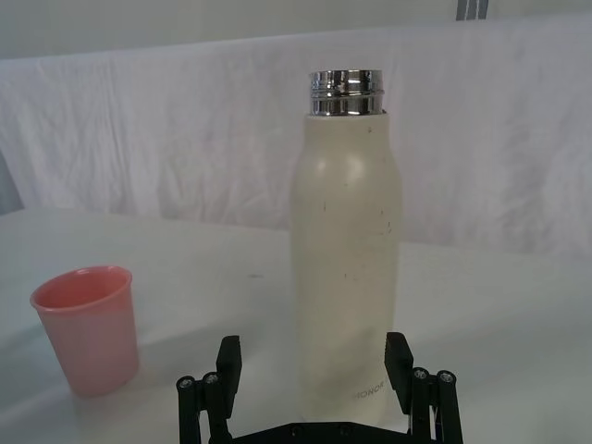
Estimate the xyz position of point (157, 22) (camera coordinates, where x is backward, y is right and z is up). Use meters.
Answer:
(-0.887, -0.347, 0.505)

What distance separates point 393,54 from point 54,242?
2.009 feet

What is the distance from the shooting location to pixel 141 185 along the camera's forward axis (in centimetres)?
75.6

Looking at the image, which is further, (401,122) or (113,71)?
(113,71)

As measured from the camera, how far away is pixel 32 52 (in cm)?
102.8

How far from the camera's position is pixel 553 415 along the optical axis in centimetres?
24.8

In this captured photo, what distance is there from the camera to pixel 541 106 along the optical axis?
0.485 m

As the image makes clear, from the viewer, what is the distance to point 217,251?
21.32 inches

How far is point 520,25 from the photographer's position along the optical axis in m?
0.468

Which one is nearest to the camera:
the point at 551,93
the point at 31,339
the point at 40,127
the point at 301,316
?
the point at 301,316

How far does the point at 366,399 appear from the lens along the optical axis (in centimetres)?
21.4

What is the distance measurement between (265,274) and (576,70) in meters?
0.475

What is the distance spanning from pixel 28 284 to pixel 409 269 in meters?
0.486

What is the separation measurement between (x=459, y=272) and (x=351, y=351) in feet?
0.993

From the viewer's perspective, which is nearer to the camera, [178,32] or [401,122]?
[401,122]

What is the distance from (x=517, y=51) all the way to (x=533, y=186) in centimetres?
18.5

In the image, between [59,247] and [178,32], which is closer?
[59,247]

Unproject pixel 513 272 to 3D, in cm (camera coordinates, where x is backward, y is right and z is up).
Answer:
(-44.3, 26.3, -5.5)

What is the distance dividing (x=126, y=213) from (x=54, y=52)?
58.8 centimetres

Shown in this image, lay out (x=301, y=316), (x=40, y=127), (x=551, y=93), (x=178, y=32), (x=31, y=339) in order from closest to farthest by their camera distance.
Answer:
1. (x=301, y=316)
2. (x=31, y=339)
3. (x=551, y=93)
4. (x=40, y=127)
5. (x=178, y=32)

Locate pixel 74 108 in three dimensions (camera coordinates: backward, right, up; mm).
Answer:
(-747, -464, 247)

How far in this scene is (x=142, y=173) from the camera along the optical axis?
2.446 feet

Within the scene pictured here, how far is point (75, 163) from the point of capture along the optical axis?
79.1 centimetres
